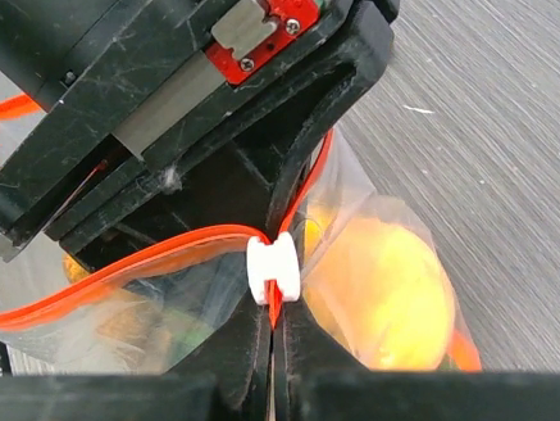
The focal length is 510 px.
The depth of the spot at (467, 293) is 13.4 inches.
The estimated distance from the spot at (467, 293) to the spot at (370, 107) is 7.0 inches.
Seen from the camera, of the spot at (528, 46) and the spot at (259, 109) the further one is the spot at (528, 46).
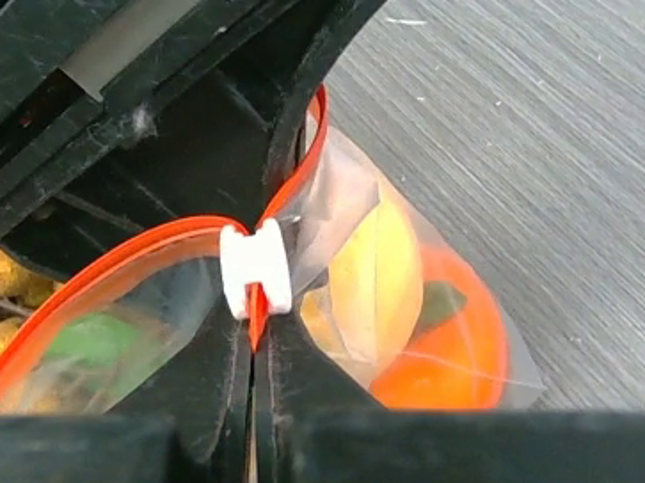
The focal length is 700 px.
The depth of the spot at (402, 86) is 16.1 inches.
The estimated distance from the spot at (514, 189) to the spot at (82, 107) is 11.5 inches.
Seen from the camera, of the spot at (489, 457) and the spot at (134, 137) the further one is the spot at (134, 137).
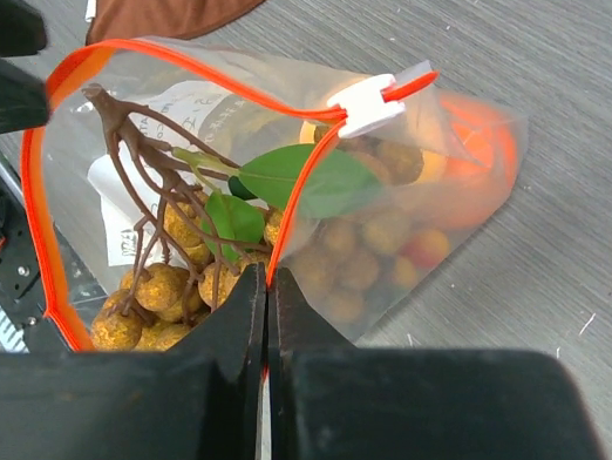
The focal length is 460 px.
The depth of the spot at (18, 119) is 4.9 inches.
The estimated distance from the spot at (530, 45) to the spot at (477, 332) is 8.3 inches.
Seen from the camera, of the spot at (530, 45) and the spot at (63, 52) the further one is the spot at (63, 52).
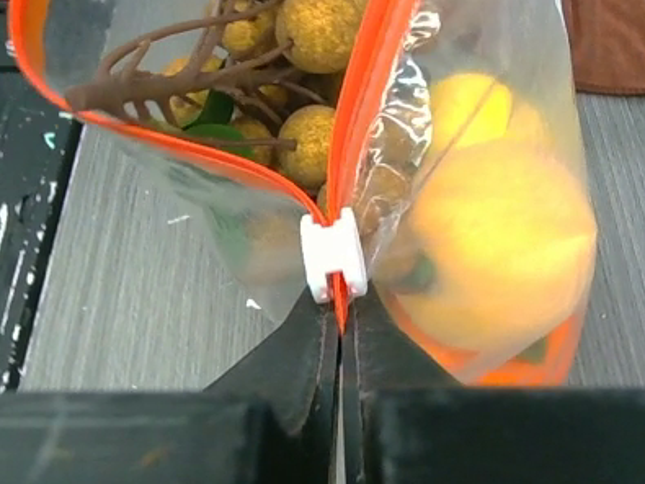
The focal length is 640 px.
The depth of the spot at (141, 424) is 1.4 inches.
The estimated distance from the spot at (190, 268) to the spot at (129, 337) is 1.9 inches.
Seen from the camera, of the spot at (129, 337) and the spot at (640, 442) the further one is the spot at (129, 337).
